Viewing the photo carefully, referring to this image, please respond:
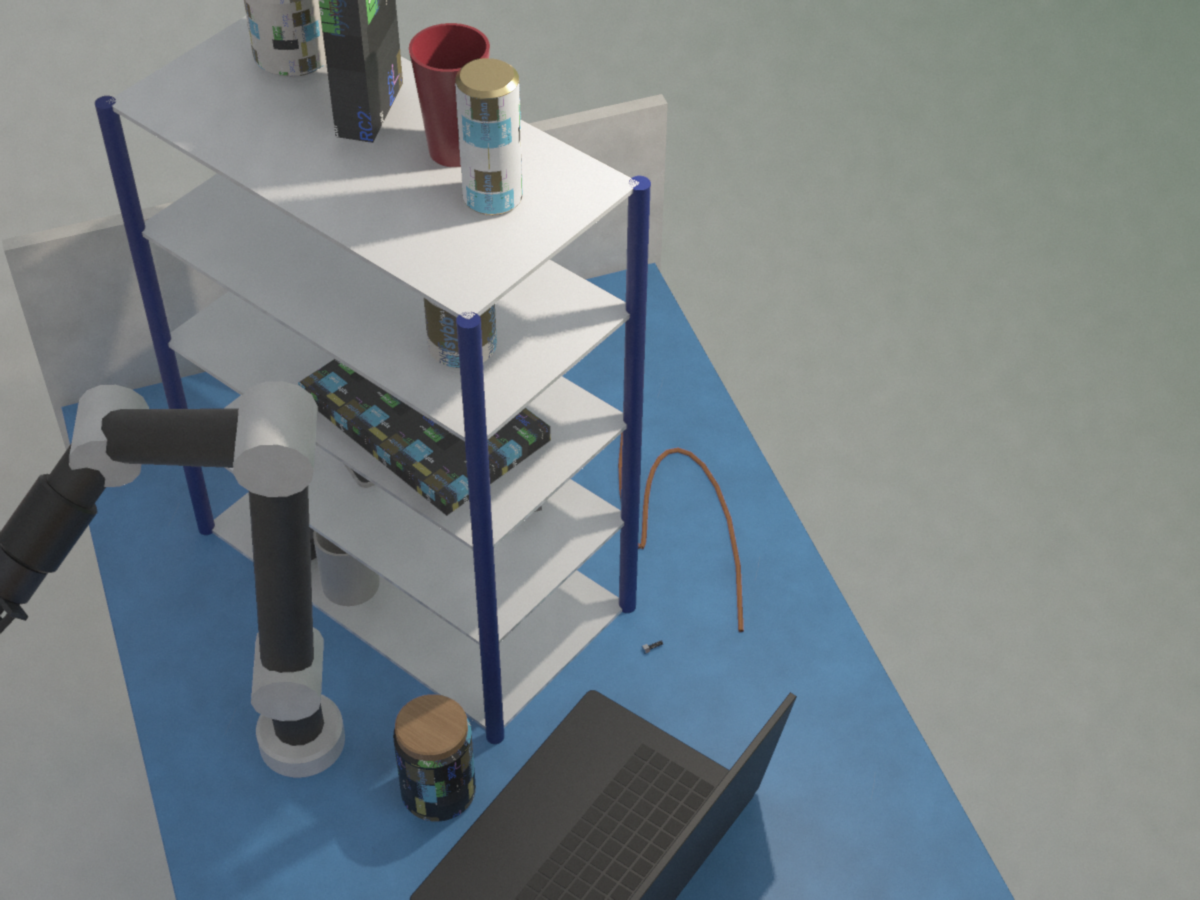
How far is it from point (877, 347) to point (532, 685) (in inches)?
64.83

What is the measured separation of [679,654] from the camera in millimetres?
2076

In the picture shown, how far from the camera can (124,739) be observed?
2.912m

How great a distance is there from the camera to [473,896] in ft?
6.107

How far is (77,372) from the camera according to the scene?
2299mm

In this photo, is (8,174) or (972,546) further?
(8,174)

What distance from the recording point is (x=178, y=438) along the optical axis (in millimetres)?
1705

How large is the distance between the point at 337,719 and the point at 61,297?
63.7 cm

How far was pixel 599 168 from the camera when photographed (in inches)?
65.67

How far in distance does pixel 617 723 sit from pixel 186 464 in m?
0.563

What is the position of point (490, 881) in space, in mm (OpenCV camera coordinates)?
(-111, 436, 1873)

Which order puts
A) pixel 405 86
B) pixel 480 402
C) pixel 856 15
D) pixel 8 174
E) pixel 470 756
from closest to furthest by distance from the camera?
pixel 480 402
pixel 405 86
pixel 470 756
pixel 8 174
pixel 856 15

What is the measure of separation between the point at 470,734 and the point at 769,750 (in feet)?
0.989

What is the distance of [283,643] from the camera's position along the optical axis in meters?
1.817

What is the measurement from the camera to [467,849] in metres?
1.897

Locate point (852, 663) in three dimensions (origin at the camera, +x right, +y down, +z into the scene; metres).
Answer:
(0.282, 0.239, 2.070)

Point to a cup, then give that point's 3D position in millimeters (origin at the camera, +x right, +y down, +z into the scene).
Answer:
[439, 82], at (-138, -315, 1587)

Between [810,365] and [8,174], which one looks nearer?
[810,365]

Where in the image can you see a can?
(489, 136)
